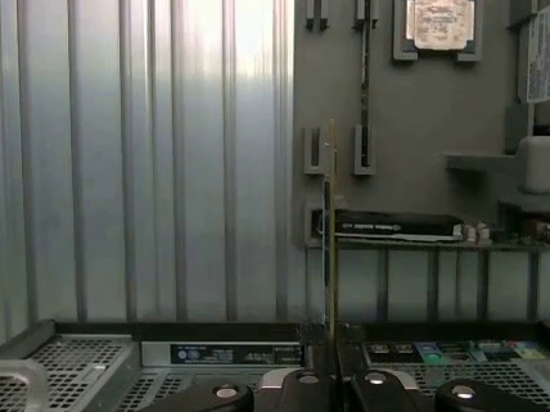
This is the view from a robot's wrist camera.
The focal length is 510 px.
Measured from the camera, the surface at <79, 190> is 15.9 inches away.
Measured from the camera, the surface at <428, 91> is 14.6 inches away.
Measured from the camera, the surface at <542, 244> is 12.3 inches away.
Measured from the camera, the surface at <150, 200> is 15.8 inches away.
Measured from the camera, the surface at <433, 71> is 14.6 inches away.
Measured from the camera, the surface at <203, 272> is 15.9 inches away.
